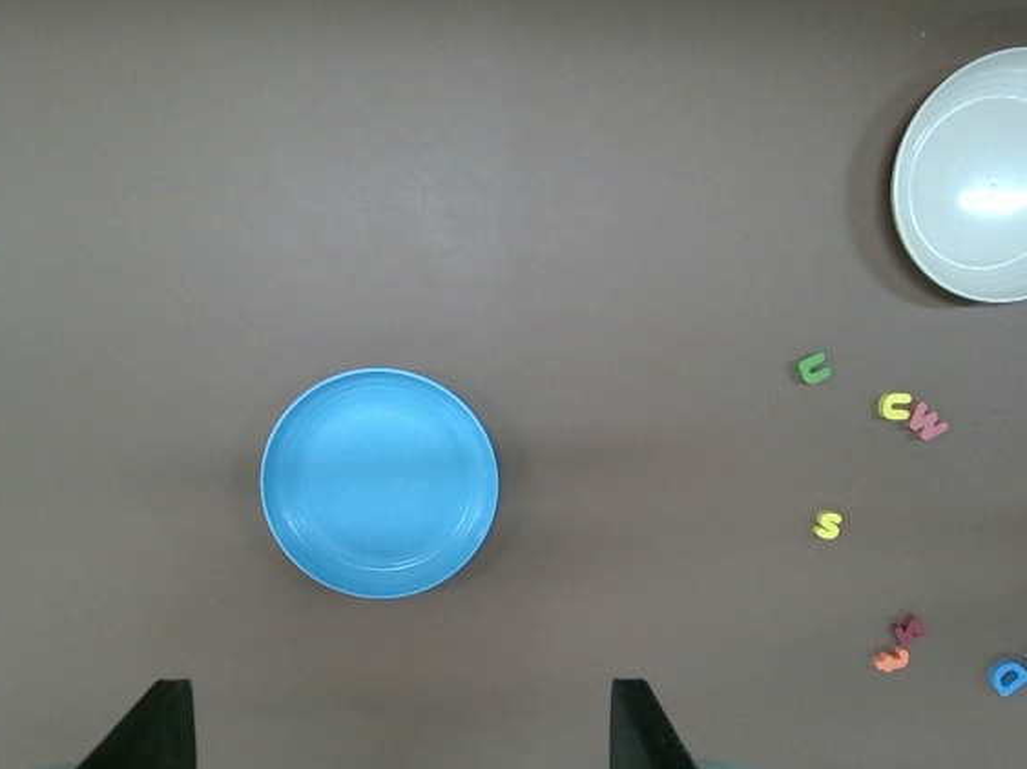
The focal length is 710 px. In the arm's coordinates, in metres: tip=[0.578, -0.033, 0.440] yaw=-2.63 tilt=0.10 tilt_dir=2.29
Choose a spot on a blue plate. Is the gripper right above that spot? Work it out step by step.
Blue plate: pixel (380, 483)
Spot straight below the gripper: (425, 402)
Offset right in the image ≈ -0.040 m
Offset up in the image ≈ -0.071 m
Image right, in the arm's axes = (cos(yaw), sin(yaw)) = (cos(-2.63), sin(-2.63)) = (-0.872, -0.490)
Image up, in the arm's axes = (-sin(yaw), cos(yaw)) = (0.490, -0.872)
Move = offset right × image right + offset up × image up = -0.040 × (-0.872, -0.490) + (-0.071) × (0.490, -0.872) = (0.000, 0.082) m
Goal = tip + move = (0.578, -0.033) + (0.000, 0.082) = (0.578, 0.049) m
Distance to move = √(0.000² + 0.082²) = 0.082 m
Lined up (within 0.02 m)? 0.082 ≥ 0.02, so no
